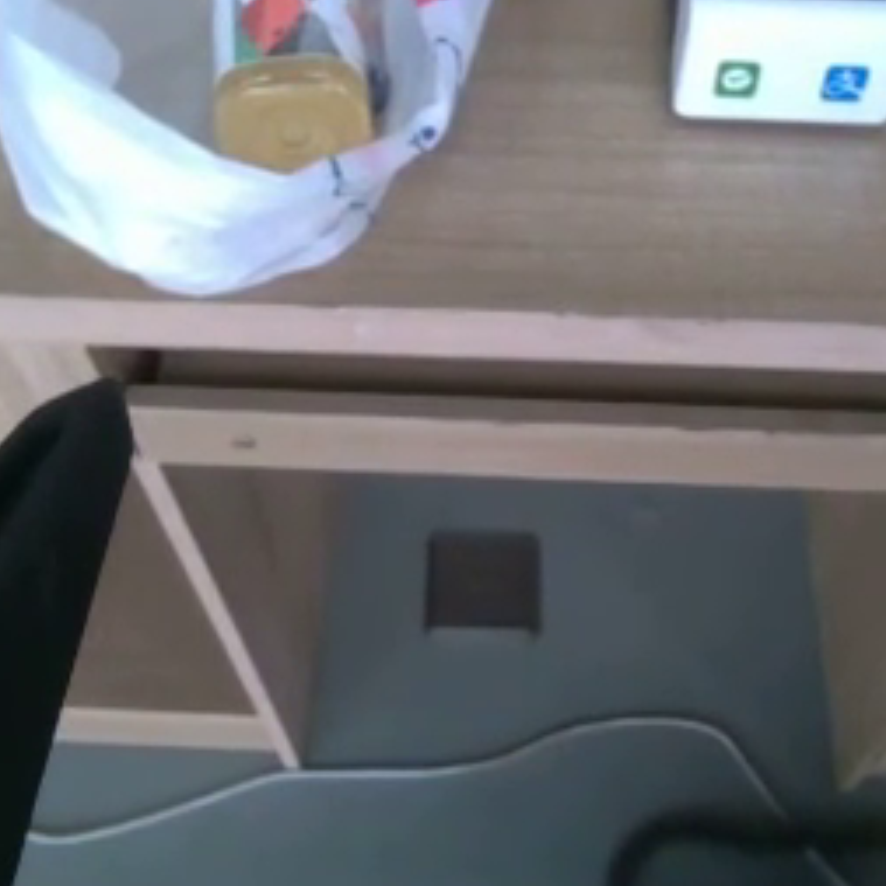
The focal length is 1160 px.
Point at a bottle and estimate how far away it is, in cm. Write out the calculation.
Pixel: (292, 36)
Edges: (215, 14), (355, 14)
Size in the image = 355 - 215 = 140 px
Actual size ≈ 5.6 cm
Depth = focal length * actual size / size in the image = 1160 * 5.6 / 140 = 46.4 cm
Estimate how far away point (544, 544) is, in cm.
120.9
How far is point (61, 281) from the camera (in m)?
0.467
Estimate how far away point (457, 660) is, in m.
1.144
